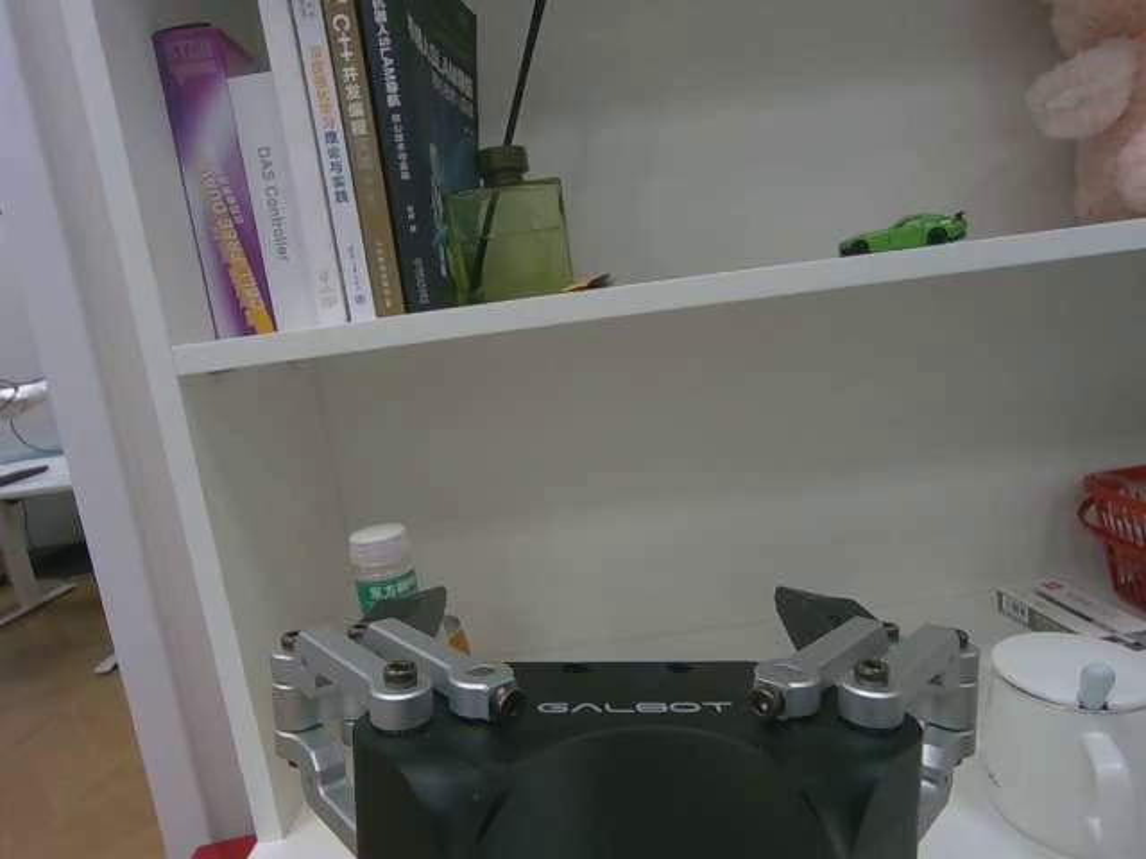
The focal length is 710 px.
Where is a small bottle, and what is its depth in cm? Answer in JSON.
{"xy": [380, 546], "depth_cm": 47.4}
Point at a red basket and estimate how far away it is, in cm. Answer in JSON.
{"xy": [1112, 510], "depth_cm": 62.6}
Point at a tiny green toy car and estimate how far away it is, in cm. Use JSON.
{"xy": [917, 231], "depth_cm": 47.2}
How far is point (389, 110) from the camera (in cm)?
45.5
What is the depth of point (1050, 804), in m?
0.388
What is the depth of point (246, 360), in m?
0.432
